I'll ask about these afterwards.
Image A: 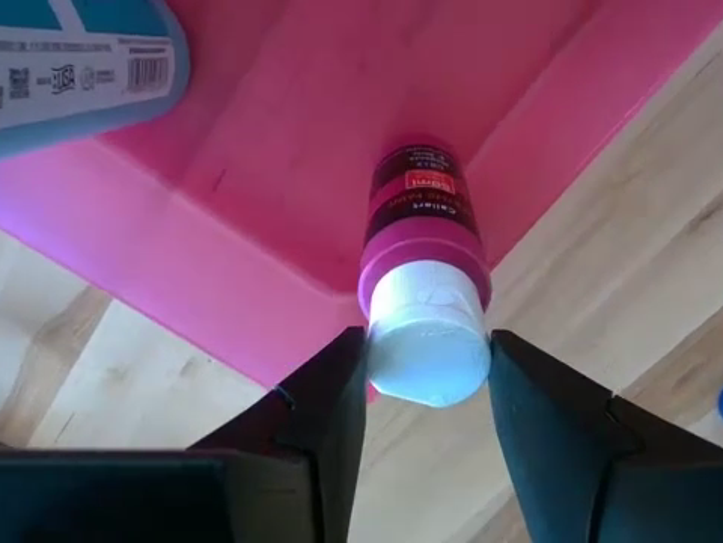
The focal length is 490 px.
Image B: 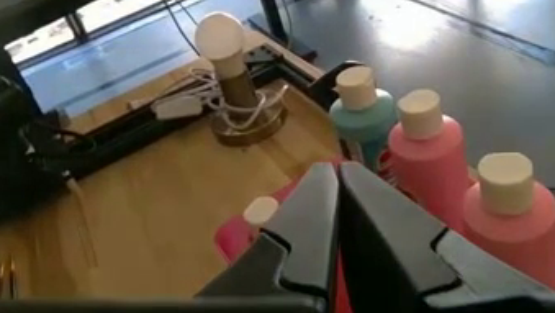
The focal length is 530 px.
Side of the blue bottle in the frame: right.
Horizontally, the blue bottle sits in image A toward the left.
